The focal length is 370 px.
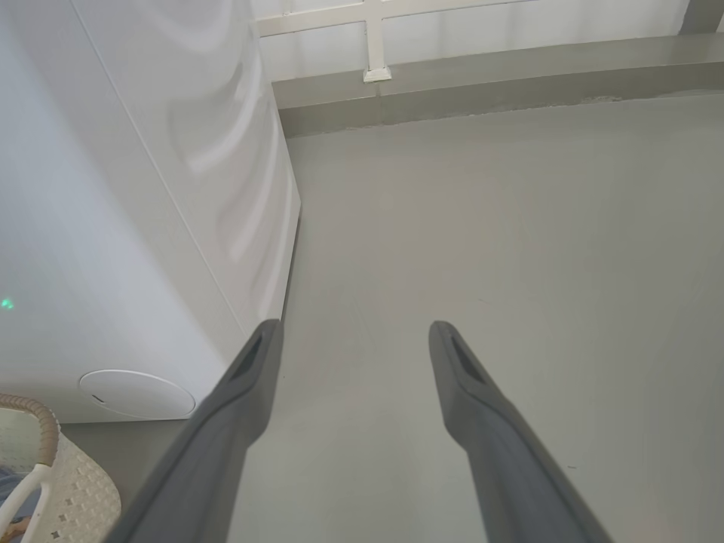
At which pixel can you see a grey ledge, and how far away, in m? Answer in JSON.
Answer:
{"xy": [542, 76], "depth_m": 0.922}

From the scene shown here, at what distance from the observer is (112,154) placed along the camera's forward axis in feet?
0.685

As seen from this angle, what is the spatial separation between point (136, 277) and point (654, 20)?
4.597 feet

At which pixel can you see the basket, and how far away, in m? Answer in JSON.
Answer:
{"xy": [44, 430], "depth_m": 0.286}

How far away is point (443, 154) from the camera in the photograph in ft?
2.778

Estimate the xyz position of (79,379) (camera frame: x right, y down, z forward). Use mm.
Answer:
(-279, 106, 341)

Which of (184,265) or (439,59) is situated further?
(439,59)

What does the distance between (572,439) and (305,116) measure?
88.6 cm

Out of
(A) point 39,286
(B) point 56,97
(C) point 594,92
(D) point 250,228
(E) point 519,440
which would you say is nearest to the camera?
(E) point 519,440

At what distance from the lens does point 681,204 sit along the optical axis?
2.138 ft

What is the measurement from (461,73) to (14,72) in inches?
40.08

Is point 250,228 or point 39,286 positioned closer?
point 39,286

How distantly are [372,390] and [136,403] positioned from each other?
266 millimetres

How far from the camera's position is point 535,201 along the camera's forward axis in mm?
690

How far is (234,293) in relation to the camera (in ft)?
1.203

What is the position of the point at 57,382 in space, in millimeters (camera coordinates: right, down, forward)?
(-306, 111, 344)

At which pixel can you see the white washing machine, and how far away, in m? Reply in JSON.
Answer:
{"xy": [89, 188], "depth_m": 0.199}

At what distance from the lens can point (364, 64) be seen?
1046 millimetres

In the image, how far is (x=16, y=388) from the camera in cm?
35.2

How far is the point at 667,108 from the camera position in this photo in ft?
2.965
